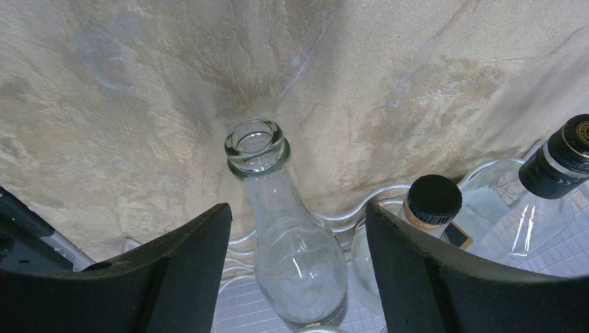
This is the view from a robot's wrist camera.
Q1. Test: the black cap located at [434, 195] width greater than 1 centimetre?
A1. Yes.

